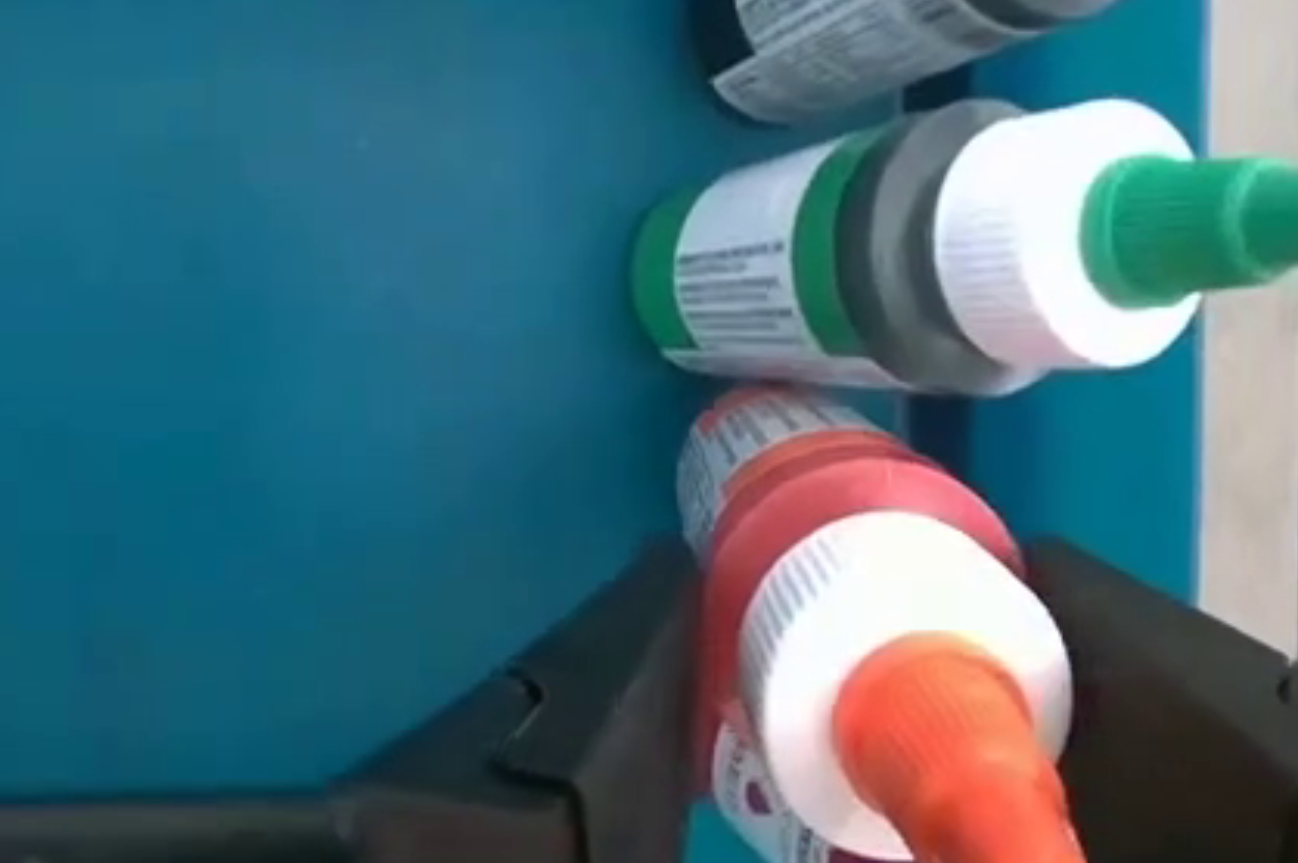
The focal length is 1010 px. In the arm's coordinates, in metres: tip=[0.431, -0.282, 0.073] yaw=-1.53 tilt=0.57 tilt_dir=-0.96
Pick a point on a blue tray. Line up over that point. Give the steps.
Blue tray: pixel (243, 113)
Where the gripper would land: (613, 482)
Gap right in the picture ~ -0.058 m
Gap up in the picture ~ 0.059 m
Picture right, in the arm's axes = (cos(yaw), sin(yaw)) = (cos(-1.53), sin(-1.53)) = (0.041, -0.999)
Picture up, in the arm's axes = (-sin(yaw), cos(yaw)) = (0.999, 0.041)
Move = gap right * picture right + gap up * picture up = -0.058 * (0.041, -0.999) + 0.059 * (0.999, 0.041) = (0.057, 0.060) m
Goal = tip + move = (0.431, -0.282) + (0.057, 0.060) = (0.488, -0.222) m
Length of the move = sqrt(0.057**2 + 0.060**2) = 0.083 m
Already lined up (within 0.02 m)? 0.083 >= 0.02, so no
